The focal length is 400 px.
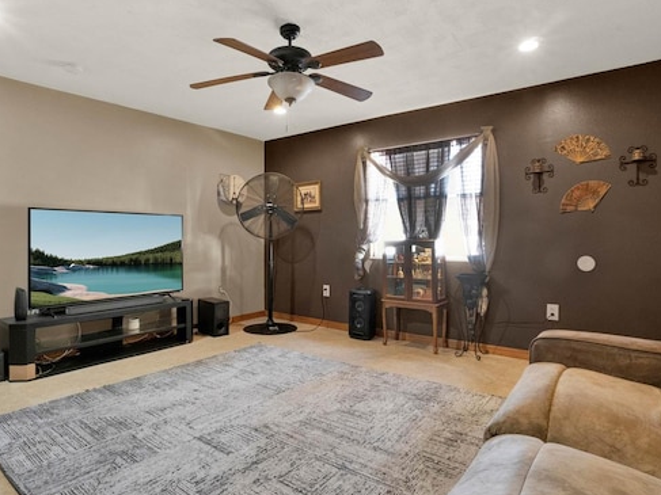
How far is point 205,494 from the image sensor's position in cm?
171

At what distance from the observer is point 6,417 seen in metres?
2.39

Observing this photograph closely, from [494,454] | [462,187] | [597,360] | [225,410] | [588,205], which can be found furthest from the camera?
[462,187]

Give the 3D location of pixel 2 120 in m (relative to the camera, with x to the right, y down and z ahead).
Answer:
(-2.75, -1.07, 3.21)

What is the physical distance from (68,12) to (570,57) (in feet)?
11.3

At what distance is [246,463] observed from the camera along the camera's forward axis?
194 cm

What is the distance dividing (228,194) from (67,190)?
1.80m

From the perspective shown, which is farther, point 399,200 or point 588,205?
point 399,200

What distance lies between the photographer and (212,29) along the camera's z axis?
251 centimetres

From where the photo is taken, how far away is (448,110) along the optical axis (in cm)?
406

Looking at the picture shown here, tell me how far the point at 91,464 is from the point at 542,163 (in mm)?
3896

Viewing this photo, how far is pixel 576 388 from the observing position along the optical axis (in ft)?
5.24

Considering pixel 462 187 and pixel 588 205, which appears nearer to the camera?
pixel 588 205

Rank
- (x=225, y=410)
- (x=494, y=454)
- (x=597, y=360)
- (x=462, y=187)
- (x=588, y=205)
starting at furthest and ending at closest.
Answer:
1. (x=462, y=187)
2. (x=588, y=205)
3. (x=225, y=410)
4. (x=597, y=360)
5. (x=494, y=454)

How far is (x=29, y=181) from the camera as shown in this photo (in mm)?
3377

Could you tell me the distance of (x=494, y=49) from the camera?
9.34 ft

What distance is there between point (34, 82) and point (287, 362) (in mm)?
3290

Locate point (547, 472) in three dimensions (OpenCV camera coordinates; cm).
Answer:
(56, 59, 106)

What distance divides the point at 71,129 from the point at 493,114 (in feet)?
13.1

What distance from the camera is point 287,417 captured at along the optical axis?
2442mm

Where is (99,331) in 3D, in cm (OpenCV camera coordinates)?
(-223, 81, 378)

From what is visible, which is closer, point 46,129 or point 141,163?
point 46,129

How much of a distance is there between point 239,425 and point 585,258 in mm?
3043
